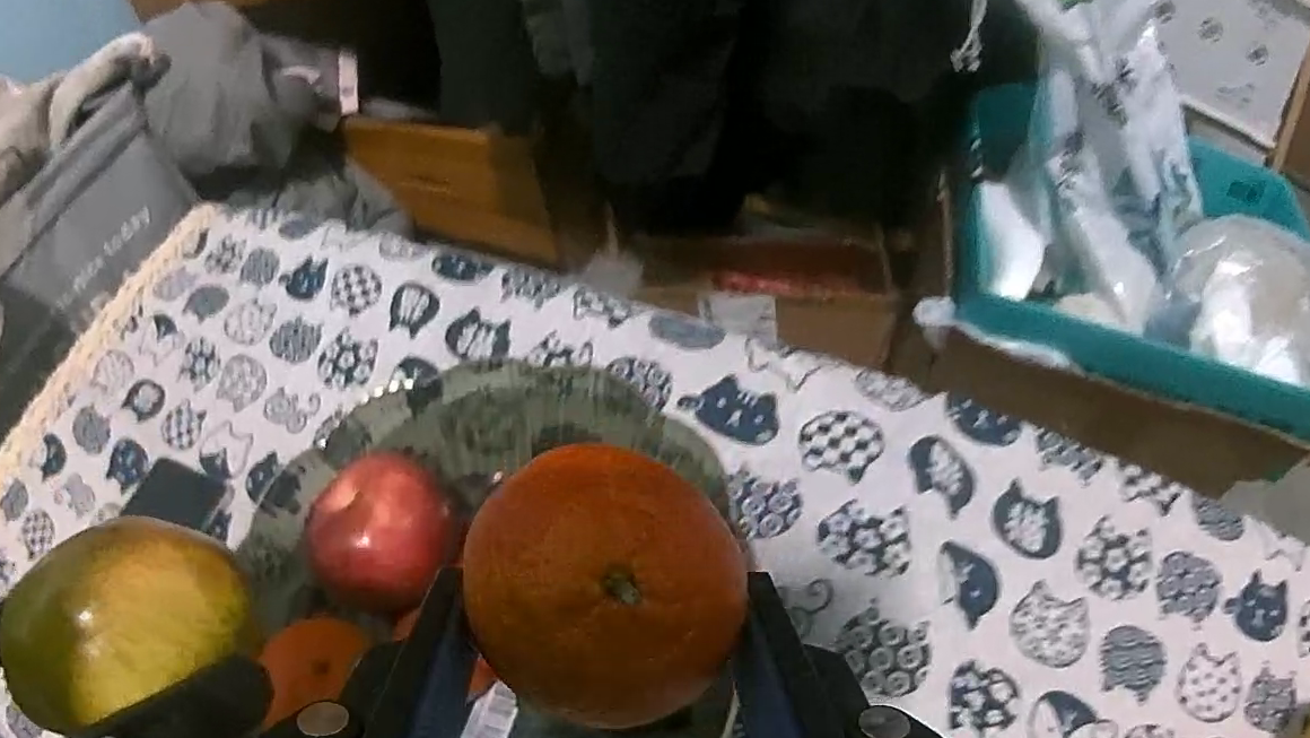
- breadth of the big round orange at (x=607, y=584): 0.044 meters.
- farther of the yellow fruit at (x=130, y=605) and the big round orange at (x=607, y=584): The yellow fruit.
